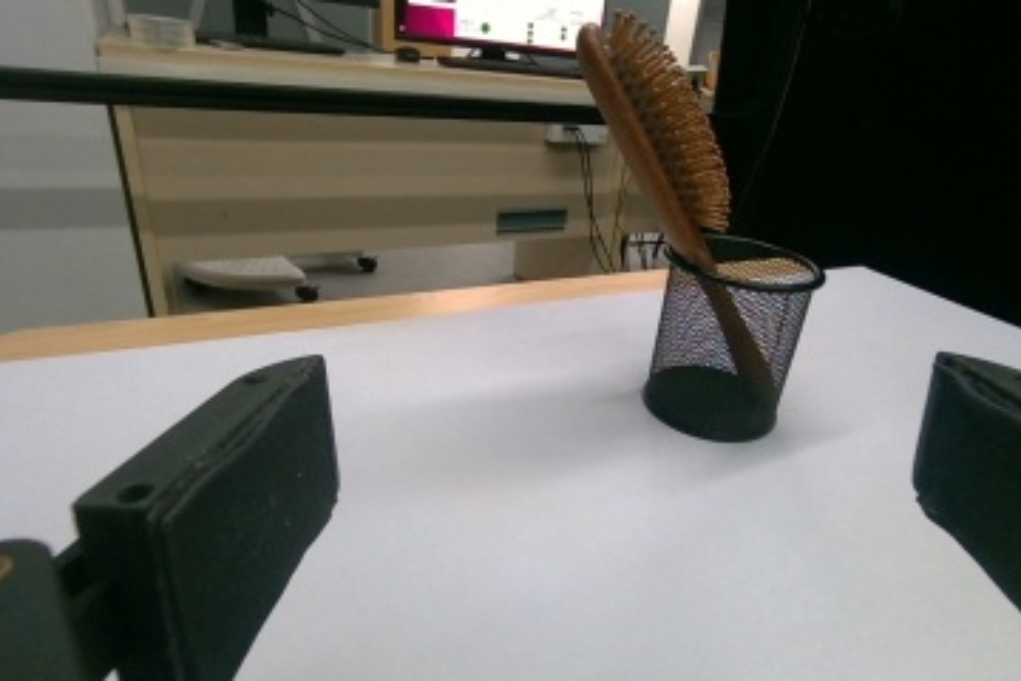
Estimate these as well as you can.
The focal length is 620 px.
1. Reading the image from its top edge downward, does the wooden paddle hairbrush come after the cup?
No.
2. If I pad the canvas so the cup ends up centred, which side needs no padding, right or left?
Left.
